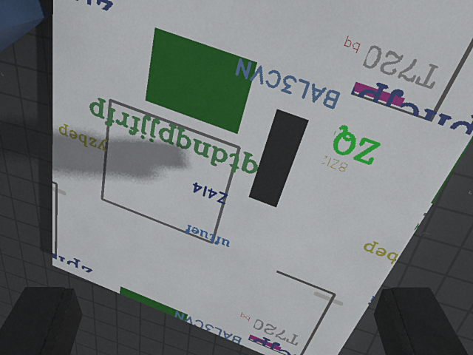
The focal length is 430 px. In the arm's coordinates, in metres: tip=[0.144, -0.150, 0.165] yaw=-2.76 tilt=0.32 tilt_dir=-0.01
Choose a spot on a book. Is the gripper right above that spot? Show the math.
Book: pixel (253, 154)
Where the gripper would land: (283, 167)
Offset right in the picture ≈ -0.011 m
Offset up in the picture ≈ 0.004 m
Picture right, in the arm's axes = (cos(yaw), sin(yaw)) = (cos(-2.76), sin(-2.76)) = (-0.928, -0.372)
Picture up, in the arm's axes = (-sin(yaw), cos(yaw)) = (0.372, -0.928)
Move = offset right × picture right + offset up × picture up = -0.011 × (-0.928, -0.372) + 0.004 × (0.372, -0.928) = (0.012, 0.000) m
Target = tip + move = (0.144, -0.150) + (0.012, 0.000) = (0.156, -0.150) m
Length of the move = √(0.012² + 0.000²) = 0.012 m
Lined up (within 0.02 m)? 0.012 < 0.02, so yes
